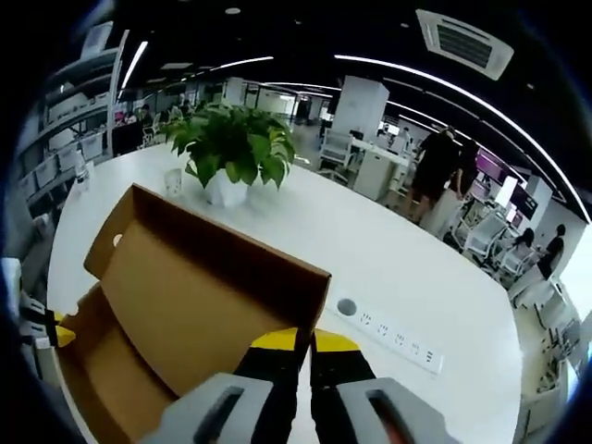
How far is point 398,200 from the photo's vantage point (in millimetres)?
2693

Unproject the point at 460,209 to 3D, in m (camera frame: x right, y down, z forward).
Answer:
(2.006, -0.366, 1.933)

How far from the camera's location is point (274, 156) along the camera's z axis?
0.463 meters

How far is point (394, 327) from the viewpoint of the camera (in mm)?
338

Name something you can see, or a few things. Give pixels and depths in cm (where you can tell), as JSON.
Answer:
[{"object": "white power strip", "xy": [388, 328], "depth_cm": 33.5}, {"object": "potted green plant", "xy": [232, 148], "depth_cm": 40.8}, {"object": "lid", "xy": [203, 296]}, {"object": "small cup", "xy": [173, 181], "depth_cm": 50.5}]

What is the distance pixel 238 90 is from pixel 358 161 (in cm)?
488.4

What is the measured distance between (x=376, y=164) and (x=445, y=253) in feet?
7.812

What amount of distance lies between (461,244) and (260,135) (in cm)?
240.8

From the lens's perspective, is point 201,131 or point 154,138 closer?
point 201,131

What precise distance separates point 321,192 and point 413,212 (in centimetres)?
216.2

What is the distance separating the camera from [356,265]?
46.6 cm

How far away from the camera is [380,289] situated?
1.373ft

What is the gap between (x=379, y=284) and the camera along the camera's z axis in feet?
1.415

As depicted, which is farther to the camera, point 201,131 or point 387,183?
point 387,183

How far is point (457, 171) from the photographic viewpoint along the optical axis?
1775 millimetres

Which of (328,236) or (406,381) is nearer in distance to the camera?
(406,381)

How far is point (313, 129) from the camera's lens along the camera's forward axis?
4.671 m

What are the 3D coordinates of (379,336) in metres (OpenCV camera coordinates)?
(0.141, 0.187, 0.319)
